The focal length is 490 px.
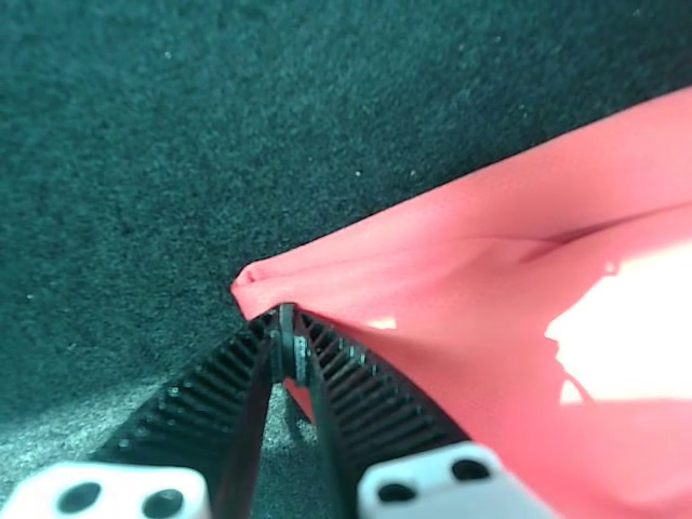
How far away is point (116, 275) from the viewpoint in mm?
118

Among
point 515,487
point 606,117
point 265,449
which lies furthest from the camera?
point 265,449

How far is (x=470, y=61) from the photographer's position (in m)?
0.099

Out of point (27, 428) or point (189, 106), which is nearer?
point (189, 106)

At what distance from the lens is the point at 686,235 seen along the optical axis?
0.110m

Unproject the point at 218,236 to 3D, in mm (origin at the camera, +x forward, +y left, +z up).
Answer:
(114, 27, 4)

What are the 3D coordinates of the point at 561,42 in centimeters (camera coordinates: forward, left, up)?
(9.8, -4.5, 4.2)

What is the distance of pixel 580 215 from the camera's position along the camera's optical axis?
0.367 feet

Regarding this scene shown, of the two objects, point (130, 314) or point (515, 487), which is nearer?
point (515, 487)

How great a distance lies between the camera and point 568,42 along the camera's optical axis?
98mm

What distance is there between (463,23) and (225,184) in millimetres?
58

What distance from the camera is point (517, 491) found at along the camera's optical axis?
2.87 inches

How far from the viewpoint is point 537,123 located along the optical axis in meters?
0.106

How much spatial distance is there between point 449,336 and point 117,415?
0.095 m

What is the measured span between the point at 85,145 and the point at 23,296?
0.144 feet

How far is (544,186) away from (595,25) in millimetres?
33

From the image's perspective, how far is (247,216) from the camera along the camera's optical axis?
11.2 centimetres
